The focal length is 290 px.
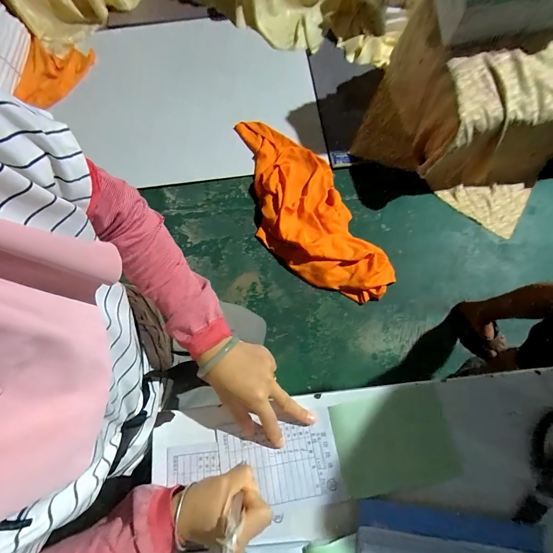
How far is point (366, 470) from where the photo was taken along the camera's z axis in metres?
0.359

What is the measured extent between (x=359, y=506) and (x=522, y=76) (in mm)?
1553

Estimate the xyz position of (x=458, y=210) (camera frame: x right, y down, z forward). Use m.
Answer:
(0.888, -0.322, 1.424)

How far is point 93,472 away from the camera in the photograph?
0.811ft

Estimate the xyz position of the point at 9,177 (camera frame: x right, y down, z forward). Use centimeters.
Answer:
(-17.3, -6.4, 19.0)

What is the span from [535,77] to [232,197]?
4.294 feet

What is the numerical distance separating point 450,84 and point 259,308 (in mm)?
1177

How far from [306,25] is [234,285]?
1652mm

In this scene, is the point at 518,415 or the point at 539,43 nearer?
the point at 518,415

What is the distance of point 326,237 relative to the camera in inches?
50.37

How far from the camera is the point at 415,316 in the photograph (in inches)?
49.06

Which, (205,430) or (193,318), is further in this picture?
(205,430)

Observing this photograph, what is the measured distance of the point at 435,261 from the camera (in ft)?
4.349

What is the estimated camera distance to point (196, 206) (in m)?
1.483

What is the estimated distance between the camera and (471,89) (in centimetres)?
109.0

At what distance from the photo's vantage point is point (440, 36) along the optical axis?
1.140m

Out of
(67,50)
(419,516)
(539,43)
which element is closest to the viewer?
(419,516)

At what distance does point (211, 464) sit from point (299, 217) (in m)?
1.151

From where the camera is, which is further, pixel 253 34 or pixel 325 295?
pixel 253 34

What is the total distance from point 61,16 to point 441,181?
244.3cm

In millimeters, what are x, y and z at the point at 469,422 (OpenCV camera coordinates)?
(244, 185, 371)

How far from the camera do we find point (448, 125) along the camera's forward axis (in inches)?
45.88

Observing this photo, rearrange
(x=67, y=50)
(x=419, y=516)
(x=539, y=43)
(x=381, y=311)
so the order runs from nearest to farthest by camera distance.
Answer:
(x=419, y=516)
(x=381, y=311)
(x=539, y=43)
(x=67, y=50)
